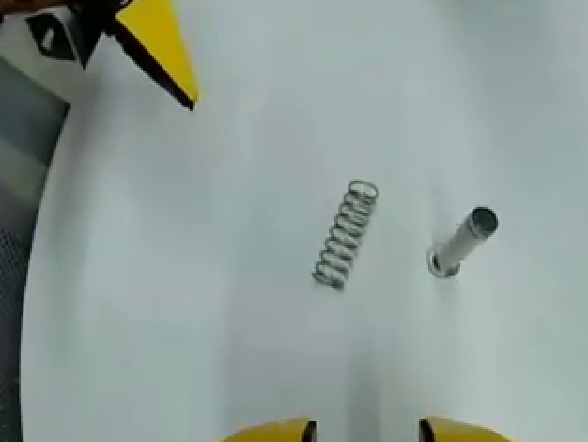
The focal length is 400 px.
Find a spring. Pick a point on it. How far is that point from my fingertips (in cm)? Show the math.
Where the fingertips would meet: pixel (366, 429), depth ≈ 12.5 cm
Spring: pixel (335, 260), depth ≈ 18.9 cm
Ahead = object depth − fingertip depth = 18.9 − 12.5 = 6.4 cm
Right of the fingertips ≈ -1.3 cm
Down from the fingertips ≈ -5.5 cm
Total distance = √(ahead² + right² + down²) = √(6.4² + (-1.3)² + (-5.5)²) = 8.5 cm
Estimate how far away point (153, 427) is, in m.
0.160
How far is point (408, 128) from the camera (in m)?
0.215
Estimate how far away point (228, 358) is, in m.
0.173
